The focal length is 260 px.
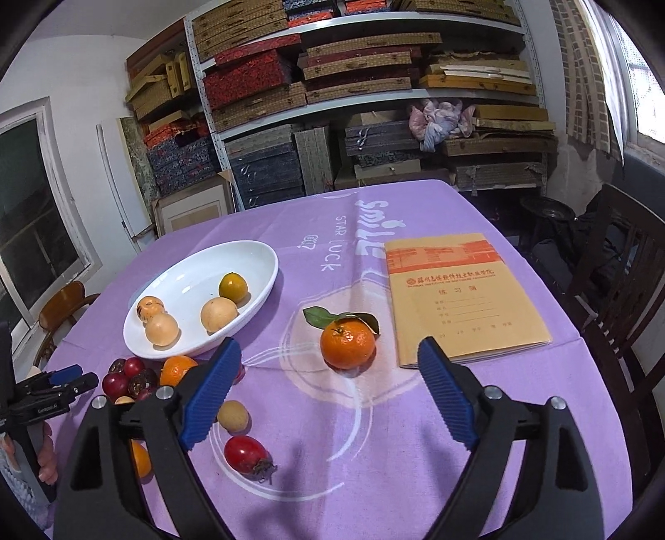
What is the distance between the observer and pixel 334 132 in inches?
50.66

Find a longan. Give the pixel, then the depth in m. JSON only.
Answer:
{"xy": [234, 414], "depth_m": 0.171}

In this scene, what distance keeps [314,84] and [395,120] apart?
1.549ft

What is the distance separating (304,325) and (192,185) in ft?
4.678

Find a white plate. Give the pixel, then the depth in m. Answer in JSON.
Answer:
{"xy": [266, 256], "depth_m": 0.366}

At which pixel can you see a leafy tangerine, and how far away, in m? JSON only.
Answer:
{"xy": [347, 343], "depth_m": 0.199}

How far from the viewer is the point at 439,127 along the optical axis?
0.977 meters

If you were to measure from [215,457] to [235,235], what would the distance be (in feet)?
1.596

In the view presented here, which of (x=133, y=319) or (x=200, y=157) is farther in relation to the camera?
(x=200, y=157)

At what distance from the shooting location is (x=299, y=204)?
63.7cm

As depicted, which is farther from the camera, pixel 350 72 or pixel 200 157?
pixel 200 157

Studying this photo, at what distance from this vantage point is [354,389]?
0.638ft

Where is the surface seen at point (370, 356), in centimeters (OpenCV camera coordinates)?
(3.5, 7.1, 20.7)

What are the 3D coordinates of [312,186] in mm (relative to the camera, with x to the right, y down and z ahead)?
(-93, -486, 1373)

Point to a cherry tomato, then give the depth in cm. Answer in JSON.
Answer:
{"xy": [245, 454], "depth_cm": 13.6}

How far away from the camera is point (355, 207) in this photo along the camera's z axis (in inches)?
20.50

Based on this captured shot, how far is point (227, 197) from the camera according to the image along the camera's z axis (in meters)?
1.314

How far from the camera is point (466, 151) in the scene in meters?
1.001

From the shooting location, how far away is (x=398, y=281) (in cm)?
29.2

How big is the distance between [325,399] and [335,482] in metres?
0.073

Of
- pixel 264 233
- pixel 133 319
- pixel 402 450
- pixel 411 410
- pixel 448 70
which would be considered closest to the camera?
pixel 402 450

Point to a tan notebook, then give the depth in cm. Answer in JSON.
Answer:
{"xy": [461, 299], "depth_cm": 24.1}
